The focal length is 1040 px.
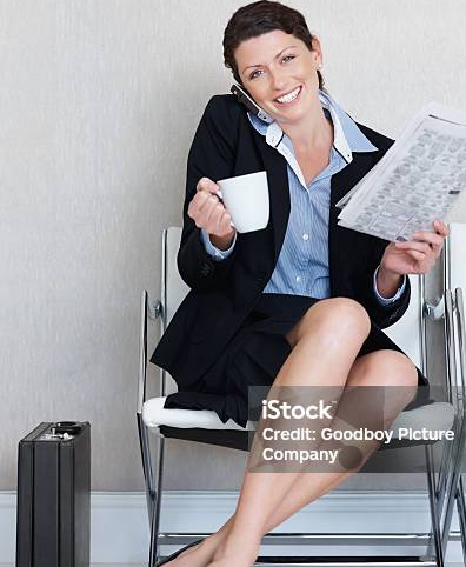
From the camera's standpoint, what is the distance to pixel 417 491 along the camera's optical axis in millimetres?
2670

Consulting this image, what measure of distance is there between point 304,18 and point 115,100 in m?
0.53

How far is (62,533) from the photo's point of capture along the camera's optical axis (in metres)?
2.16

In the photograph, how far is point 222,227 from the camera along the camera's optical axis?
2010mm

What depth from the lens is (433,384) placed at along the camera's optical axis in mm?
2676

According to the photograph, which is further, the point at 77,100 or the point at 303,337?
the point at 77,100

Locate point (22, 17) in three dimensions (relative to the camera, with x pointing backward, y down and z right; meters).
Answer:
(-2.67, -0.68, -0.53)

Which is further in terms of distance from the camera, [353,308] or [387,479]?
[387,479]

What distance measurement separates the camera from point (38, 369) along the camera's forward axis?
8.72 feet

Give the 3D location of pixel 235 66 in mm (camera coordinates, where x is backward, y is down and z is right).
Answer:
(-2270, -472, 7)

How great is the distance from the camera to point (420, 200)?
2003 mm

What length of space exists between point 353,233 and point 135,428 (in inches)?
31.6

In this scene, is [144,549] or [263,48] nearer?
[263,48]

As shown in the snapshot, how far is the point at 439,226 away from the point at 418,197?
13 cm

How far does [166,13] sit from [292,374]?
1.16 meters

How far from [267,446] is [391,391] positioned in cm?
29

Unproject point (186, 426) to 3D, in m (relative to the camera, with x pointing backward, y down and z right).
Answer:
(-2.09, 0.29, -0.09)

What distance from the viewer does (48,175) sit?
8.75 ft

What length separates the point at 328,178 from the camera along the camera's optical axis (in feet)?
7.59

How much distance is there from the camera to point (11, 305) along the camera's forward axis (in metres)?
2.66

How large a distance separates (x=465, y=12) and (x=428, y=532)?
4.39 feet
